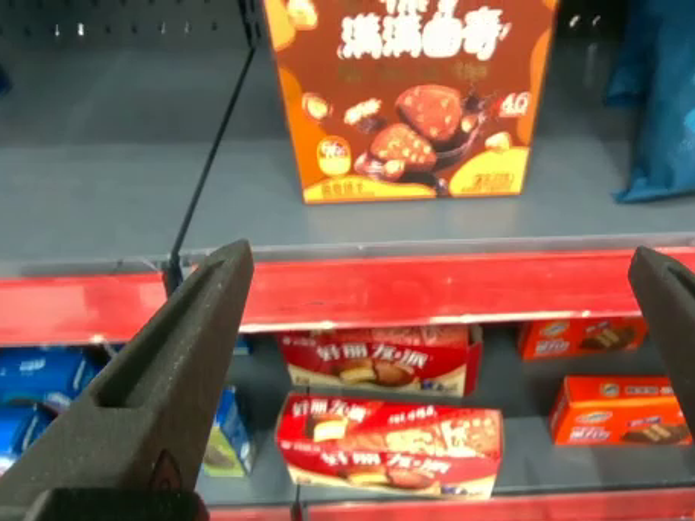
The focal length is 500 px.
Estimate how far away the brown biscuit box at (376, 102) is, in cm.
26.4
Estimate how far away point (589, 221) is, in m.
0.30
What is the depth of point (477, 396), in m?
0.68
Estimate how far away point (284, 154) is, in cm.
34.6
